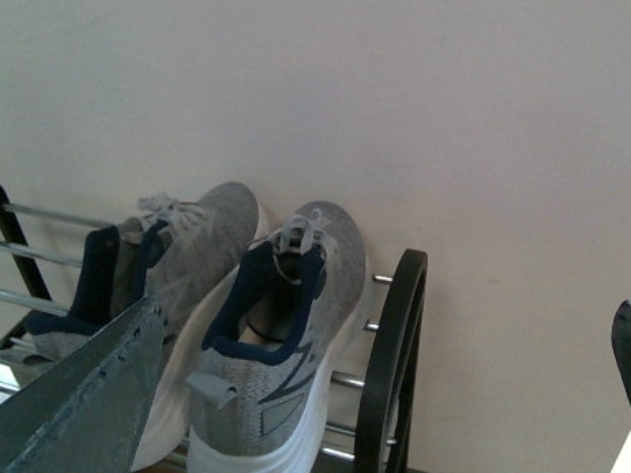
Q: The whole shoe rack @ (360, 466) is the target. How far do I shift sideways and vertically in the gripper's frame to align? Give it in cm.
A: right by 0.3 cm and down by 26.4 cm
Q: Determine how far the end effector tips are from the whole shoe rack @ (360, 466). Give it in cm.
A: around 30.0 cm
